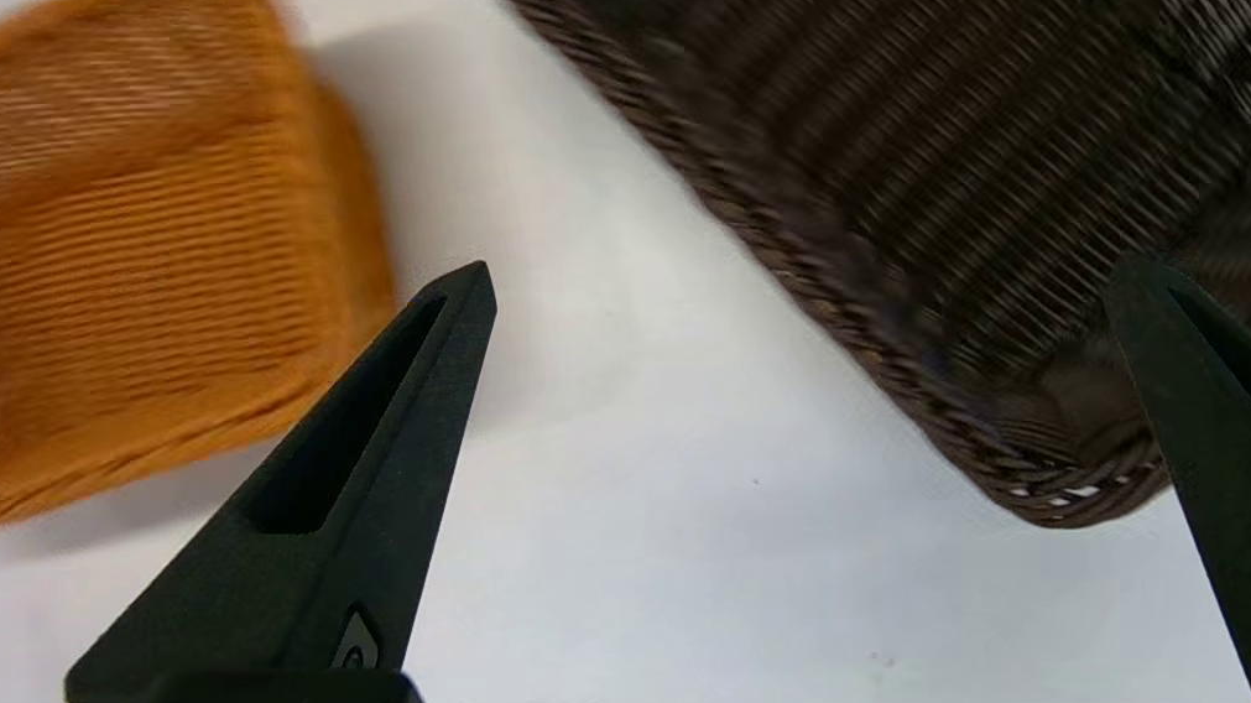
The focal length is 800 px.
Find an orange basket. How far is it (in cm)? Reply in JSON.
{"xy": [165, 285], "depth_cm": 39.9}
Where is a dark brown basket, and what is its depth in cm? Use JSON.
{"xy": [990, 78], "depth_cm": 32.1}
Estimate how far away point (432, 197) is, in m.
0.38
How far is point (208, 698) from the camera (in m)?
0.06
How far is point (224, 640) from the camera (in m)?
0.07
